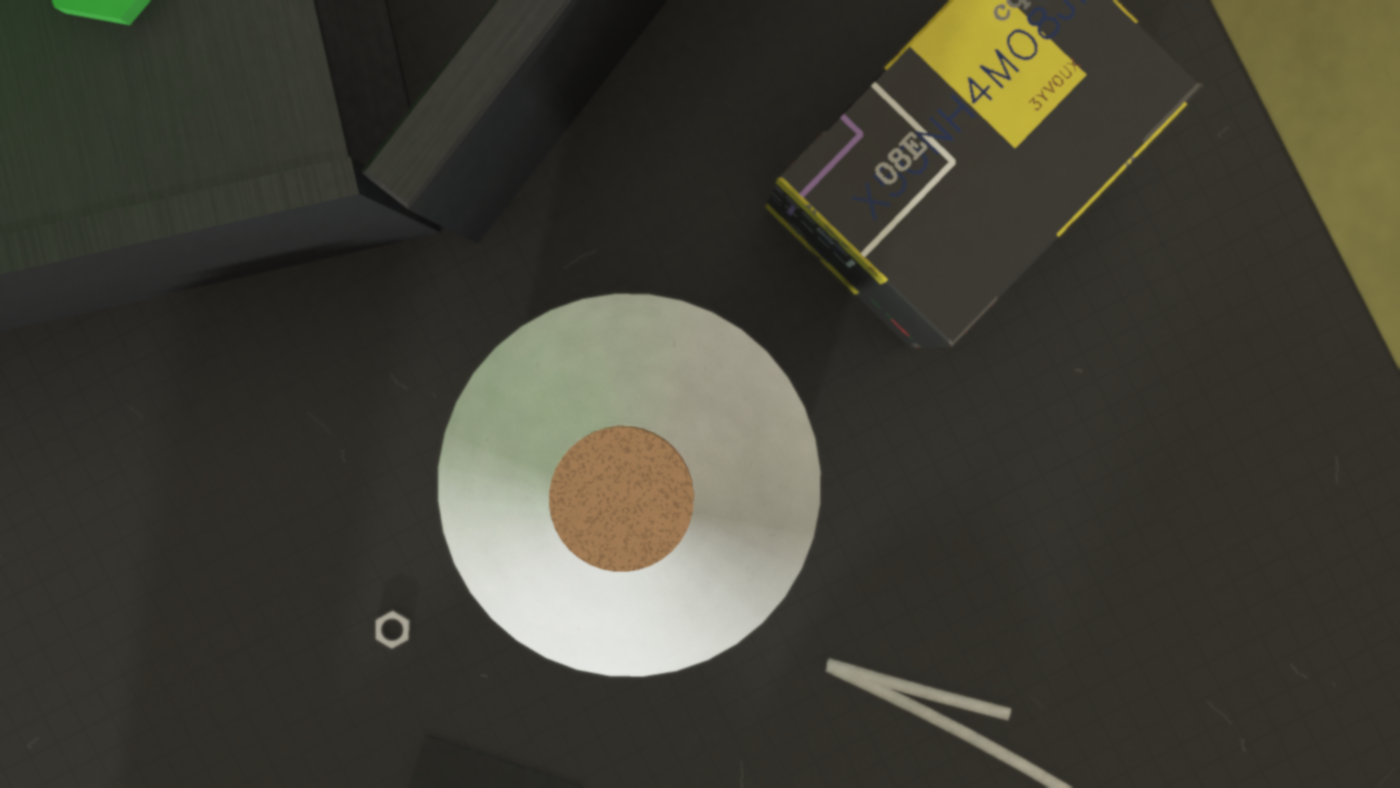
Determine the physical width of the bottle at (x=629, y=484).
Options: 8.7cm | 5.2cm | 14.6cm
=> 8.7cm
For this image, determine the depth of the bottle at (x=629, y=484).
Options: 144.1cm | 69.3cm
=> 69.3cm
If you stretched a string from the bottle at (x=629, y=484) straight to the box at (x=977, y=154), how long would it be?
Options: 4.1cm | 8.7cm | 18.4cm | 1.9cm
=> 18.4cm
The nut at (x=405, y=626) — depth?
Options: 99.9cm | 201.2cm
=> 99.9cm
